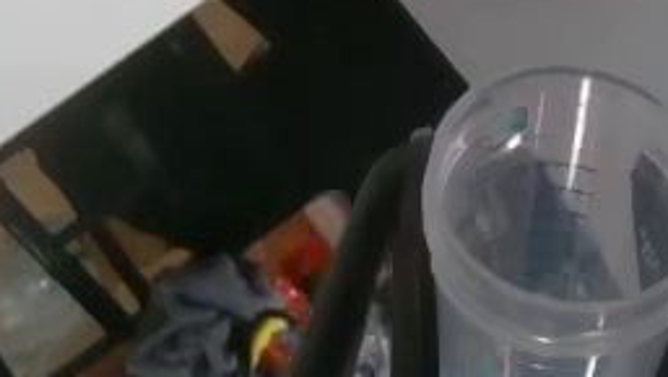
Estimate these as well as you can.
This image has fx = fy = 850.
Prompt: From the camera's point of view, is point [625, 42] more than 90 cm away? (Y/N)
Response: N.

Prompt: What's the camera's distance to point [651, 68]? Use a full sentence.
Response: Point [651, 68] is at a depth of 46.9 cm.

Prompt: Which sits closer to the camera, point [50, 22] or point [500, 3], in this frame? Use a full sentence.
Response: The nearer to the camera, of point [50, 22] and point [500, 3], is point [50, 22].

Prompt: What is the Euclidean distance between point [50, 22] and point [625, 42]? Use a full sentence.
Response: The segment joining point [50, 22] and point [625, 42] has a length of 30.7 cm.

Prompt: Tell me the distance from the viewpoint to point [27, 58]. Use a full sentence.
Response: As far as I can tell, point [27, 58] is 34.4 cm from the camera.

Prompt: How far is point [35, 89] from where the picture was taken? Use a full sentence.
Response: The camera is separated from point [35, 89] by 36.6 cm.

